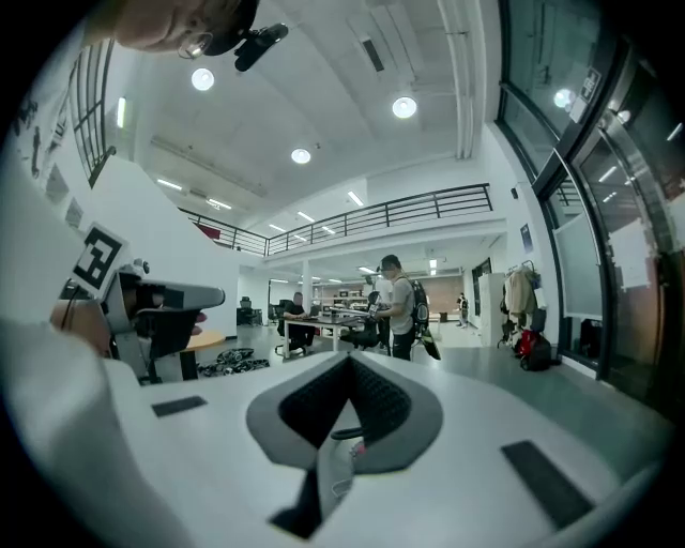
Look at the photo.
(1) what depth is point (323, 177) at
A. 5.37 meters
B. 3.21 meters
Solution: A. 5.37 meters
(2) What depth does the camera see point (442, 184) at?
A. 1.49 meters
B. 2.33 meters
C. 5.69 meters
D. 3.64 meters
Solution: D. 3.64 meters
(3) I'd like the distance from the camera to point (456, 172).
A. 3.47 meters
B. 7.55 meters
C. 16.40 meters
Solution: A. 3.47 meters
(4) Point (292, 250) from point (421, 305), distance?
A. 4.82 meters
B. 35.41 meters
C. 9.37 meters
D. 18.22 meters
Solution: A. 4.82 meters
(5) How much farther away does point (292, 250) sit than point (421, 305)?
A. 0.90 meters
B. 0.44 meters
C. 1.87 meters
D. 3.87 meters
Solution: D. 3.87 meters
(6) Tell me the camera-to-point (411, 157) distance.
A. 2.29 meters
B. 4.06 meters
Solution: B. 4.06 meters
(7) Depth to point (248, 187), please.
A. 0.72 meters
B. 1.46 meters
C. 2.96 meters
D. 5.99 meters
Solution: D. 5.99 meters
